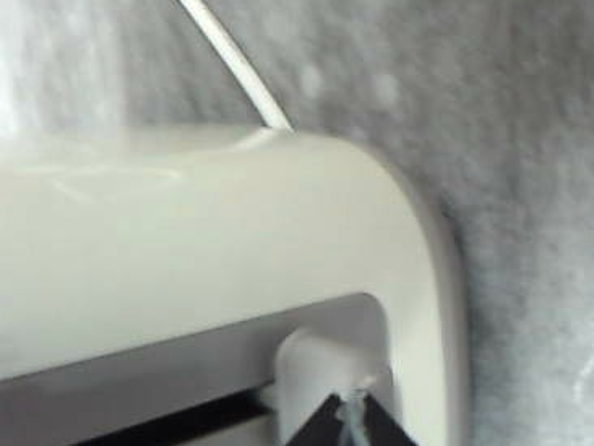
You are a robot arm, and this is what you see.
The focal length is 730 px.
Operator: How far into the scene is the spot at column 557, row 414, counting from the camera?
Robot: 7.4 in
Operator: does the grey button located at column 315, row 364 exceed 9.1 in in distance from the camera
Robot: no
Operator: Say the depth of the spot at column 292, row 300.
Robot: 6.2 in
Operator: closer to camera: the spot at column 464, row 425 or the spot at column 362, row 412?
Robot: the spot at column 362, row 412
